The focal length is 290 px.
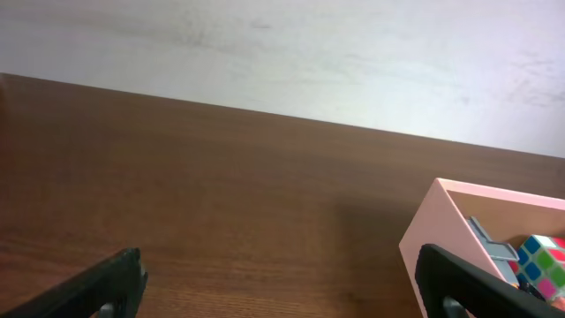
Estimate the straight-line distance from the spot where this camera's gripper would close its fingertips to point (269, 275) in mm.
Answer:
203

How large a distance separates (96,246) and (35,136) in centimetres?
25.4

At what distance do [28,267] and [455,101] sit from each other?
2.380 feet

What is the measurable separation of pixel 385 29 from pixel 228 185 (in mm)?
416

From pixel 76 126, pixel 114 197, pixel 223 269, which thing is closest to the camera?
pixel 223 269

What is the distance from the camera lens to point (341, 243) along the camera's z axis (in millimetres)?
334

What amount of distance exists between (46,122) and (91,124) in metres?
0.063

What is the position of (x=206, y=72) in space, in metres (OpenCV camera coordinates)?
(-0.159, -0.178, 0.586)

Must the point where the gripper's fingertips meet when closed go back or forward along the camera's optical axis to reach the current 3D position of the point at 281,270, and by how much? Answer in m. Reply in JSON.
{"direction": "forward", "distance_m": 0.193}

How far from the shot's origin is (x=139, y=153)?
42.1 centimetres

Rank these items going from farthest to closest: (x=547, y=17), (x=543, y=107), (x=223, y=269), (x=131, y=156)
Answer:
(x=543, y=107) > (x=547, y=17) > (x=131, y=156) > (x=223, y=269)

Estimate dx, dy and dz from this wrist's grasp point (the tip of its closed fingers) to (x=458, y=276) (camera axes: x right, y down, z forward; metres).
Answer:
(0.047, -0.003, -0.021)

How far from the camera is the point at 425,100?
60.8 centimetres

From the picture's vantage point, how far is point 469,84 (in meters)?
0.588

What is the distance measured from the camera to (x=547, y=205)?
29.7 centimetres

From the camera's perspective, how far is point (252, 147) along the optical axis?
1.595 feet

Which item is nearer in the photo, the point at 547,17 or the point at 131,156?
the point at 131,156

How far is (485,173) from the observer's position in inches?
21.50

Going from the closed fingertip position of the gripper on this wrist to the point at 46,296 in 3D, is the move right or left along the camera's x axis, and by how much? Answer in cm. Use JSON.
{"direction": "left", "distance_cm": 5.2}

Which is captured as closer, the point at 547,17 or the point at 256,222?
the point at 256,222

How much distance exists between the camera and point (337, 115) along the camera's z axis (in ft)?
2.062

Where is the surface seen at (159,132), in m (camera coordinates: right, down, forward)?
(-0.209, -0.045, 0.480)

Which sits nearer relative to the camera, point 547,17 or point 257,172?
point 257,172

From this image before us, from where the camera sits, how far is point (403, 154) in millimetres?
559

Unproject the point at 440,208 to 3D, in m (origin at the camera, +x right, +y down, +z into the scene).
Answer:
(0.149, 0.046, 0.271)

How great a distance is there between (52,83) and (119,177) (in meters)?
0.378

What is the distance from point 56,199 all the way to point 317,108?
0.473 meters
